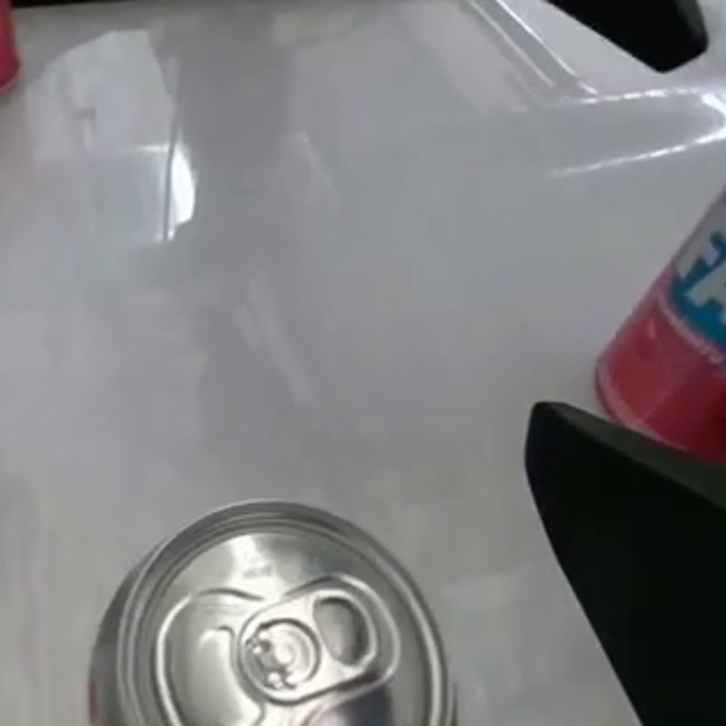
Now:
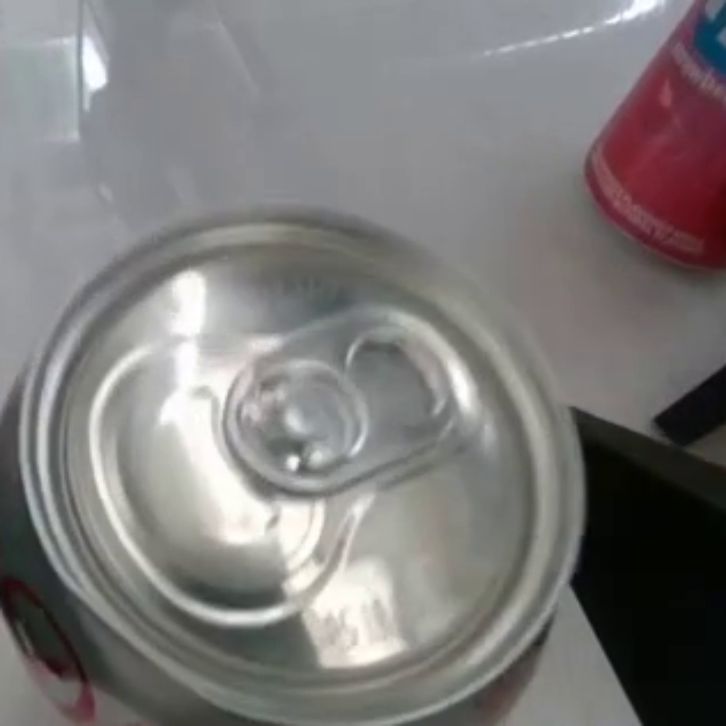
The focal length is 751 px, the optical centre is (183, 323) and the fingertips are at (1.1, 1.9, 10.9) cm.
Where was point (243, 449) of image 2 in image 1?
[247, 670]
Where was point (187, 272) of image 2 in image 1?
[225, 539]
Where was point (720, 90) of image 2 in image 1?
[691, 336]
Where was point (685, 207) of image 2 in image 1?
[674, 424]
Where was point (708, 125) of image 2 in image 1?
[684, 362]
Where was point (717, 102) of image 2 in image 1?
[690, 345]
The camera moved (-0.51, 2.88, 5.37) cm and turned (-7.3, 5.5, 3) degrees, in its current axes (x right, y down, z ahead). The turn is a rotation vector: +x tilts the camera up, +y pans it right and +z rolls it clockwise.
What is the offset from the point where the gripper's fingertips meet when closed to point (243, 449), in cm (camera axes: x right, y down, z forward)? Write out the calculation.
Same point in image 1: (247, 670)
Lens distortion: small
Without the rotation = (247, 670) rotated by (7.3, -5.5, -3) degrees = (188, 557)
Shift in y = 557 - 449 = 108 px
Pixels from centre = 557 - 323 = 234 px
Depth = (focal length * move down - pixels from centre * move ahead) / shift = (751 * 2.88 - 234 * 5.37) / 108 = (2162.88 - 1256.58) / 108 = 906.3 / 108 = 8.4 cm
Right of the camera = (x - centre x) * depth / focal length = (243 - 183) * 8.4 / 751 = 0.7 cm
Down from the camera = (y - centre y) * depth / focal length = (449 - 323) * 8.4 / 751 = 1.4 cm
Offset = (right, down, depth) - fingertips = (0.7, 1.4, 8.4) - (1.1, 1.9, 10.9) = (-0.4, -0.5, -2.5) cm
If I closed now, would that point be between the fingertips? maybe
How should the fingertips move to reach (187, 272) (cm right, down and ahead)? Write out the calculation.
Same point in image 1: (225, 539)
Lens distortion: small
Without the rotation = (225, 539) rotated by (7.3, -5.5, -3) degrees = (161, 438)
Shift in y = 438 - 272 = 166 px
Pixels from centre = 438 - 323 = 115 px
Depth = (focal length * move down - pixels from centre * move ahead) / shift = (751 * 2.88 - 115 * 5.37) / 166 = (2162.88 - 617.55) / 166 = 1545.33 / 166 = 9.3 cm
Right of the camera = (x - centre x) * depth / focal length = (187 - 183) * 9.3 / 751 = 0.0 cm
Down from the camera = (y - centre y) * depth / focal length = (272 - 323) * 9.3 / 751 = -0.6 cm
Offset = (right, down, depth) - fingertips = (0.0, -0.6, 9.3) - (1.1, 1.9, 10.9) = (-1.1, -2.5, -1.6) cm
If I closed now, would that point be between the fingertips? no
